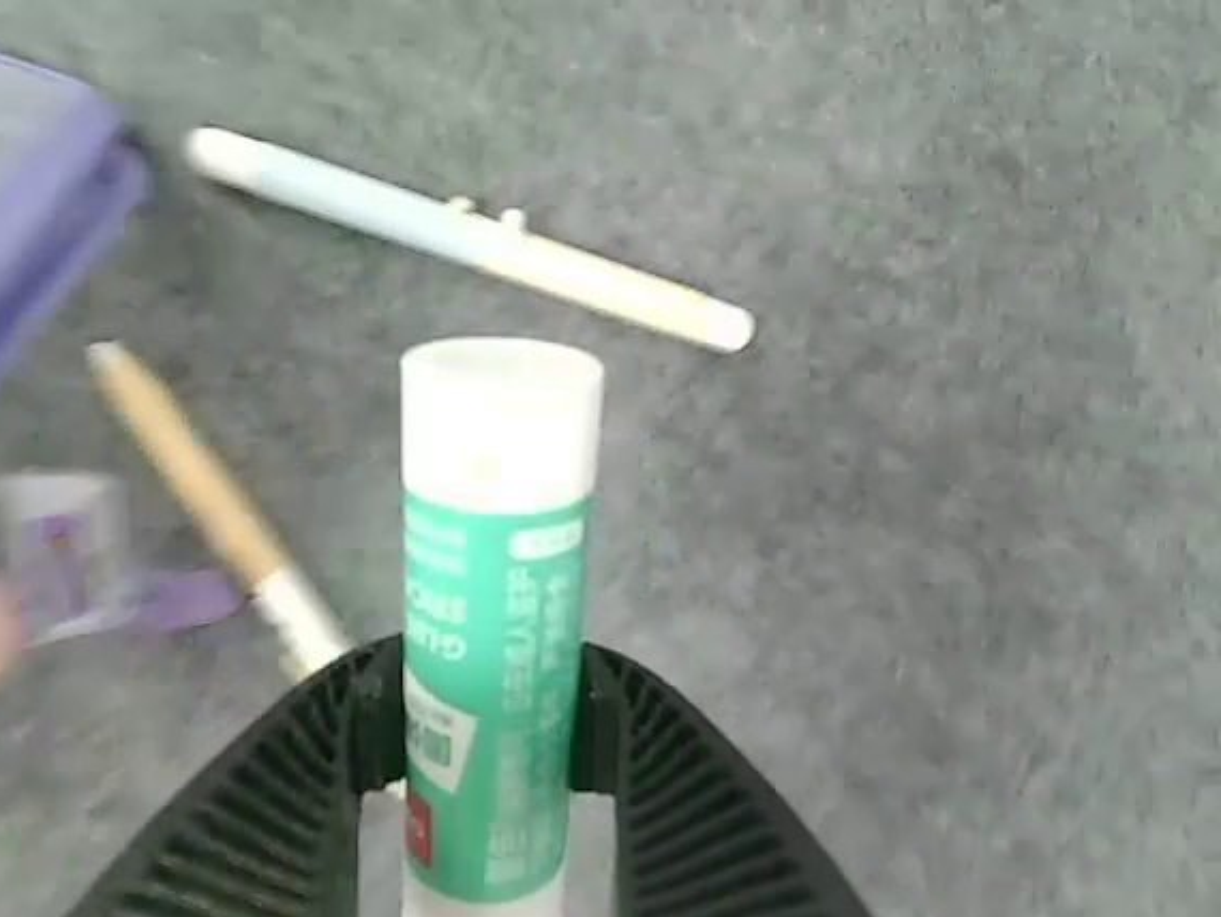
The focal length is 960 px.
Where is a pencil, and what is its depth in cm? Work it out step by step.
Location: (193, 463)
Opposite edges: (192, 516), (239, 483)
Apparent size = √((239 − 192)² + (516 − 483)²) = 57 px
Actual size ≈ 1.4 cm
Distance from the camera = focal length × actual size ÷ apparent size = 960 × 1.4 ÷ 57 = 23.6 cm
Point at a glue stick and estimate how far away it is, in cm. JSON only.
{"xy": [502, 491], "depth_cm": 10.2}
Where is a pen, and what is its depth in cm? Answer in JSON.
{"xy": [472, 238], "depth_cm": 24.5}
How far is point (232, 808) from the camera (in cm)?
9.4
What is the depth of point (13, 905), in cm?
24.4
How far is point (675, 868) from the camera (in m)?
0.089
